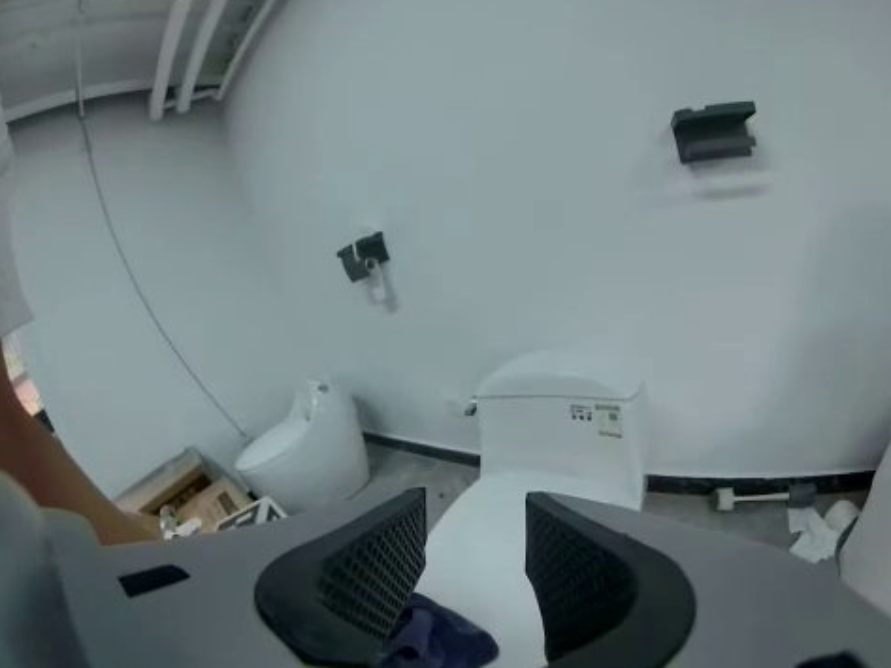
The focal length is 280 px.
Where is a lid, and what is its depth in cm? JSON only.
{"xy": [550, 371], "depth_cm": 57.5}
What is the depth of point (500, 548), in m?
0.450
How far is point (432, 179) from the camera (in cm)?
79.4
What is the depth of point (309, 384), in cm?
125.3
